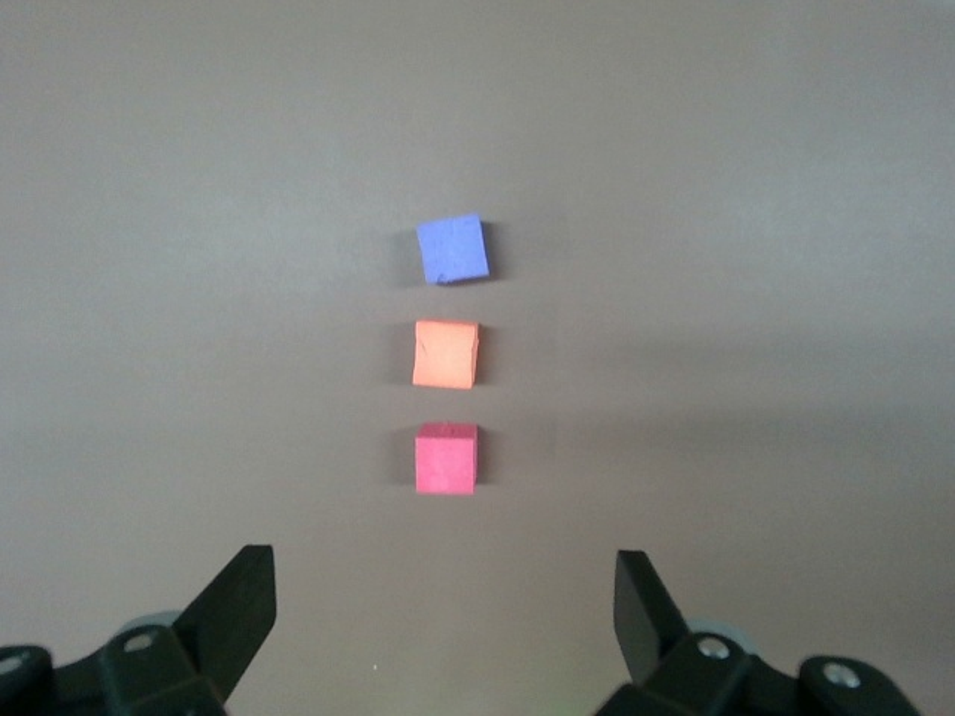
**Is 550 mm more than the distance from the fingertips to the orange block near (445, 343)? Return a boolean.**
true

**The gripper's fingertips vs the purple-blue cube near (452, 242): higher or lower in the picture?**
lower

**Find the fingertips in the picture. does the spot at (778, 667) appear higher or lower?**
lower

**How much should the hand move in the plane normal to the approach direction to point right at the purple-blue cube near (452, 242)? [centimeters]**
1.9 cm left and 14.5 cm up

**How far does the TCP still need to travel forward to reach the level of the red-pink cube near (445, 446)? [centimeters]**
approx. 42.3 cm

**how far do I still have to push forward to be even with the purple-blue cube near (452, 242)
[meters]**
approx. 0.411 m

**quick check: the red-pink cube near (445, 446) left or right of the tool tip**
left

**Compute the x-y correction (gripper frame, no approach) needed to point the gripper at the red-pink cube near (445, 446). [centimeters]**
2.8 cm left and 5.9 cm down

